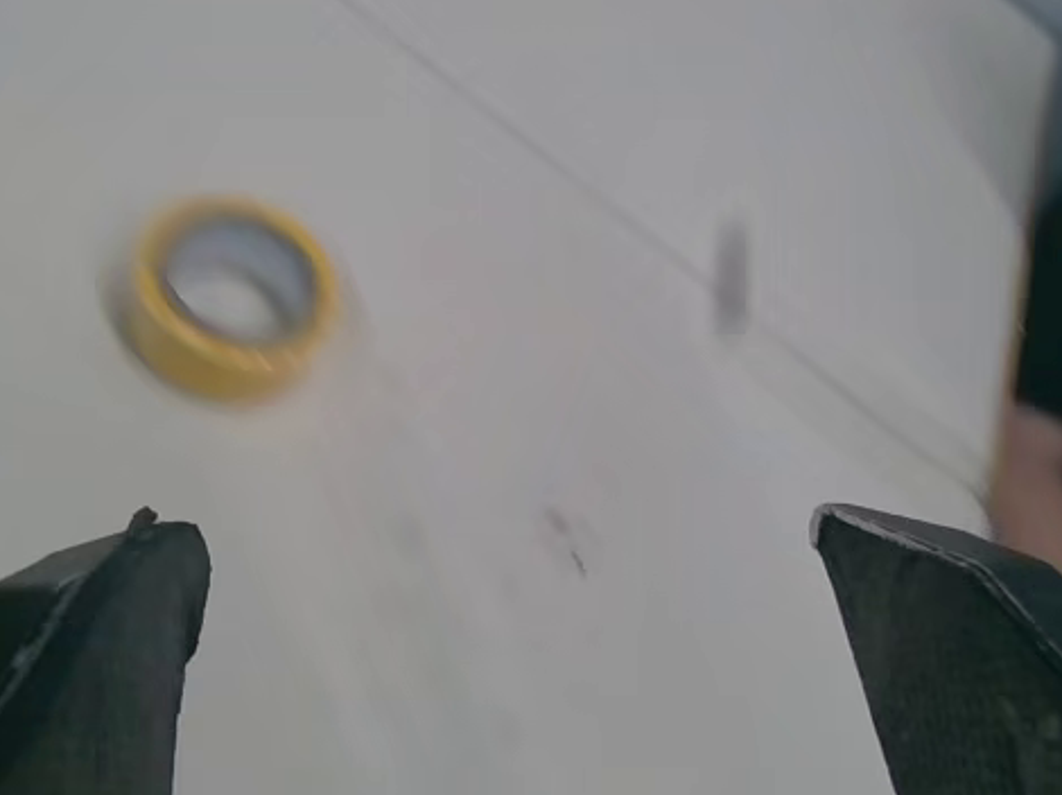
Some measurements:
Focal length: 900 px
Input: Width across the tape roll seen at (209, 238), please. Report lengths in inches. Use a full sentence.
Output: The width of the tape roll seen at (209, 238) is 1.8 inches.
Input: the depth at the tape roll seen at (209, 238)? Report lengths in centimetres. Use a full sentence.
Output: The tape roll seen at (209, 238) has a depth from the camera of 20.8 centimetres.
